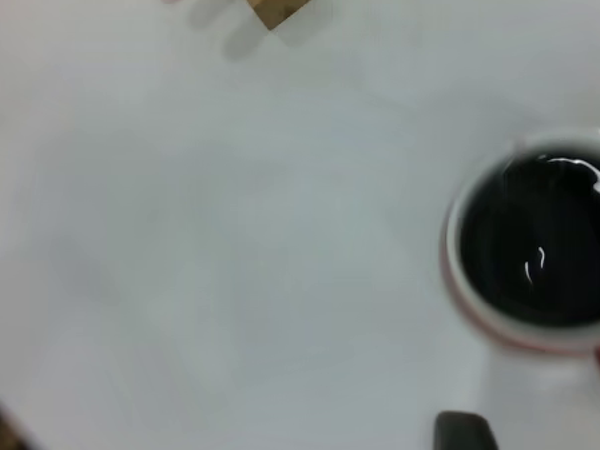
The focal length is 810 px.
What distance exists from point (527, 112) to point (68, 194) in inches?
9.29

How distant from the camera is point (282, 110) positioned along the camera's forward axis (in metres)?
0.412

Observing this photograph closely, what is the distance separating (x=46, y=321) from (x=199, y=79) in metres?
0.148

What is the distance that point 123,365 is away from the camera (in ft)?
1.343

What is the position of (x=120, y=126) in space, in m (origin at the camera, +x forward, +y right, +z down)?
(0.431, -0.093, -0.052)

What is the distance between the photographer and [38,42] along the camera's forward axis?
17.74 inches

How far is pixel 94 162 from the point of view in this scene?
0.431m

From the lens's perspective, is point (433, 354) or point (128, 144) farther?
point (128, 144)

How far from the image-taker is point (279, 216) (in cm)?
40.3

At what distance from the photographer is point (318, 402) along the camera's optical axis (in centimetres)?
38.1

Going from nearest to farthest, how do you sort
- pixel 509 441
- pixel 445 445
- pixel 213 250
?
1. pixel 445 445
2. pixel 509 441
3. pixel 213 250

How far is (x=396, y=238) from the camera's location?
0.385m

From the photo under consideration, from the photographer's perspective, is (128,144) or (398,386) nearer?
(398,386)

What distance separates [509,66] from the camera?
38.3cm

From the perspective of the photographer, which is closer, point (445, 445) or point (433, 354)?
point (445, 445)

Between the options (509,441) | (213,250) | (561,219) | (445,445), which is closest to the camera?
(445,445)

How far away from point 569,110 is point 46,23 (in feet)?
0.914

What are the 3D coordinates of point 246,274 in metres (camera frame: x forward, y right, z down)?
(0.402, -0.026, 0.025)

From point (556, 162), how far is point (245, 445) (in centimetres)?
19.5

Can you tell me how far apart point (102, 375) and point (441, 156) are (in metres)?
0.200

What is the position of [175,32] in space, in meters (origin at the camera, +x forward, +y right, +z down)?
(0.432, -0.065, -0.101)

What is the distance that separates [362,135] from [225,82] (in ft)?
0.256

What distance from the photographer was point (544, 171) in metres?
0.327
